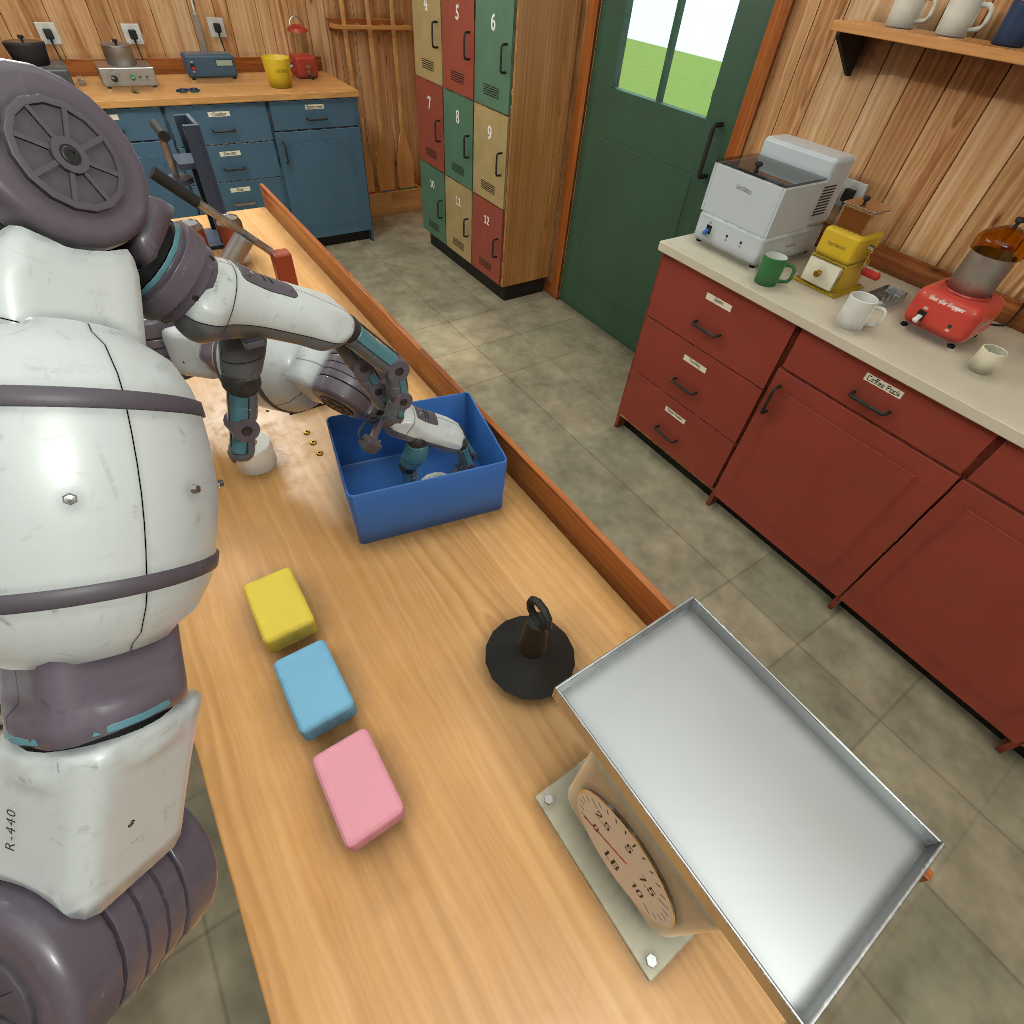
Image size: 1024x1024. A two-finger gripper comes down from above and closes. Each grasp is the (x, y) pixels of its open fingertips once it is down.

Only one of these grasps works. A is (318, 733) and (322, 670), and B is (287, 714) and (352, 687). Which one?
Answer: B

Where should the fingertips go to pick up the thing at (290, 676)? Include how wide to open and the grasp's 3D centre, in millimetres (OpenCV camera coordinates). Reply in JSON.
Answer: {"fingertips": [[282, 710], [349, 674]], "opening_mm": 90, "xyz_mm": [-258, 238, 681]}

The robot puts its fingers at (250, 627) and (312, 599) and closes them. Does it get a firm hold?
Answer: Yes

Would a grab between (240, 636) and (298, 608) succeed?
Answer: No

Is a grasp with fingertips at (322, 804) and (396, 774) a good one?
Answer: Yes

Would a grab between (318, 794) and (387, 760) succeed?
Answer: Yes

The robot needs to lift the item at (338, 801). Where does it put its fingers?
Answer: [[322, 813], [394, 767]]

